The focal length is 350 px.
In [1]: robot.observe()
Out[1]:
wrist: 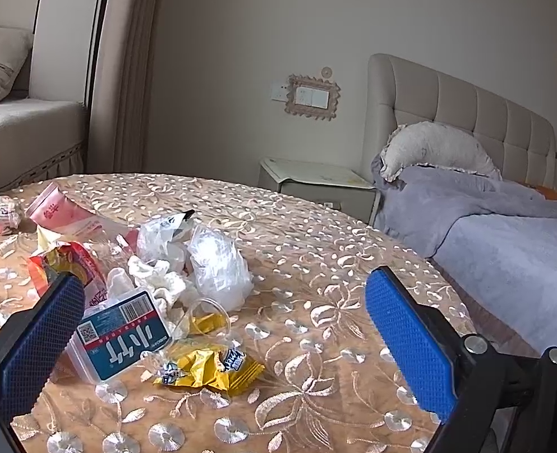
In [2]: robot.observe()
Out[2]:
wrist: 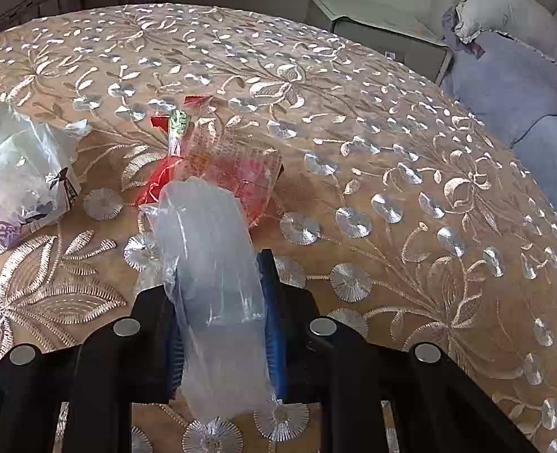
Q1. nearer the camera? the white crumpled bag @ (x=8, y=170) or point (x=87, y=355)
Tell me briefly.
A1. point (x=87, y=355)

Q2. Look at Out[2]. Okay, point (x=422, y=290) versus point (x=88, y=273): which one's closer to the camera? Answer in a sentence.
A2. The nearer one is point (x=88, y=273).

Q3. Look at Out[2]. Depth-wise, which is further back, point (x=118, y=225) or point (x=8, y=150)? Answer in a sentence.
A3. My answer is point (x=118, y=225).

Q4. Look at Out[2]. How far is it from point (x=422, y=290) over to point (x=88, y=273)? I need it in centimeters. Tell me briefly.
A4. Close to 18.7 cm.

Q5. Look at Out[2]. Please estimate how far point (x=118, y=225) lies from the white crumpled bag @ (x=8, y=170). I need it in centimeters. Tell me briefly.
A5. Approximately 6.9 cm.

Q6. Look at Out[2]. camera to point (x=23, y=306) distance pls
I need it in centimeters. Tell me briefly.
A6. Somewhere near 13.2 cm.

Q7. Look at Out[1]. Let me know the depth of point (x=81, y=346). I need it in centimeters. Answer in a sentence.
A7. Point (x=81, y=346) sits about 20.2 cm away.

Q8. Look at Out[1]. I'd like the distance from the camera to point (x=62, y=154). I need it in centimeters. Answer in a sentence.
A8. The camera is 83.2 cm from point (x=62, y=154).

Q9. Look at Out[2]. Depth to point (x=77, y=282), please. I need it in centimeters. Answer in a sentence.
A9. It's 15.0 cm away.

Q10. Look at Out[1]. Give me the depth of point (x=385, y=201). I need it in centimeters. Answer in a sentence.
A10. The depth is 147.0 cm.

